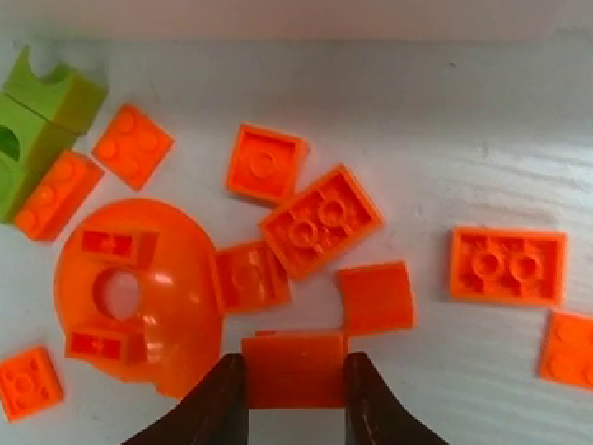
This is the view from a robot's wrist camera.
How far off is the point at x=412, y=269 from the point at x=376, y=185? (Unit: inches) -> 0.9 inches or so.
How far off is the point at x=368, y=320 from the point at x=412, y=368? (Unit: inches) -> 0.6 inches or so.
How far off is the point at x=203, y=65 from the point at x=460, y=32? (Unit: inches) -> 2.5 inches or so.
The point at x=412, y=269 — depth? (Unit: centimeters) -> It's about 15.2 centimeters away.
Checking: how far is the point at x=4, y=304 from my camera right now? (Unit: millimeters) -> I'd say 177 millimeters.
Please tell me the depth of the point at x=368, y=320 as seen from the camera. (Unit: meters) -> Depth: 0.149 meters.
